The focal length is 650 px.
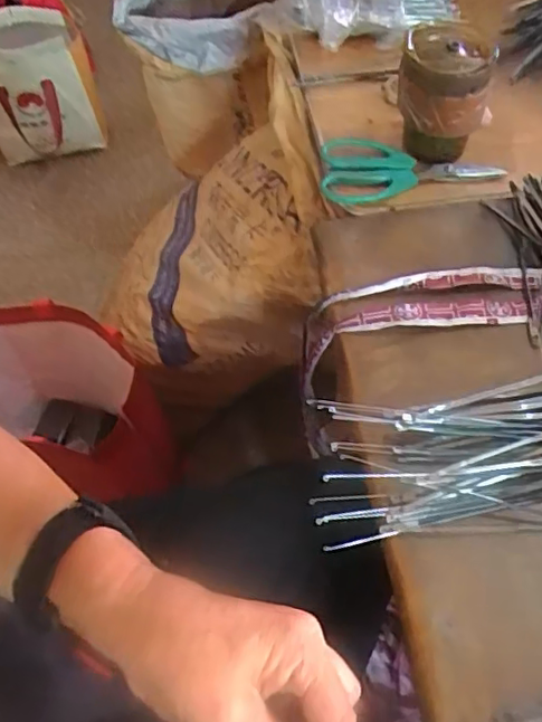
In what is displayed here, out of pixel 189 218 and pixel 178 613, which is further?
pixel 189 218

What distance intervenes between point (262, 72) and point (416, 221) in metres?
0.486

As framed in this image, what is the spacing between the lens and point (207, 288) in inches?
34.28

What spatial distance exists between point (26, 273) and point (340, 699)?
4.253ft

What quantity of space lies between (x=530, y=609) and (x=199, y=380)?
690 mm

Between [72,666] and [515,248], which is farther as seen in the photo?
[515,248]

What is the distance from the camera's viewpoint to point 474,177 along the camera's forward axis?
638 mm

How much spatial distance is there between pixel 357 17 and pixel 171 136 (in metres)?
0.490

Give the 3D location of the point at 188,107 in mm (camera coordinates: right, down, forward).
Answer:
(-127, -402, 1062)

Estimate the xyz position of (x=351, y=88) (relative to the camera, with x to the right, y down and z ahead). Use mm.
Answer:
(92, -303, 721)

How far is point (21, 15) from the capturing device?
145.5 cm

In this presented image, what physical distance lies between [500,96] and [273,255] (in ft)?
1.028

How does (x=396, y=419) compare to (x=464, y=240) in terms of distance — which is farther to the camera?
(x=464, y=240)

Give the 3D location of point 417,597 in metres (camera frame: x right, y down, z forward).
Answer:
(0.098, 0.158, 0.419)

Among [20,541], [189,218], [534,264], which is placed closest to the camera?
[20,541]

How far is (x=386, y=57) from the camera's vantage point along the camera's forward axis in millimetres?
736

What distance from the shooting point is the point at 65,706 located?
388mm

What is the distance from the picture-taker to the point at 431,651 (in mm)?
396

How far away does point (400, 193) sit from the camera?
63.0cm

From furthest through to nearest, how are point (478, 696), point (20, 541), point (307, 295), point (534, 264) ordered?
point (307, 295)
point (534, 264)
point (478, 696)
point (20, 541)

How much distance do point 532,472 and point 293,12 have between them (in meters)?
0.576

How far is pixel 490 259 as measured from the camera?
564mm

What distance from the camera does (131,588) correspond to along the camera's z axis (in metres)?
0.290
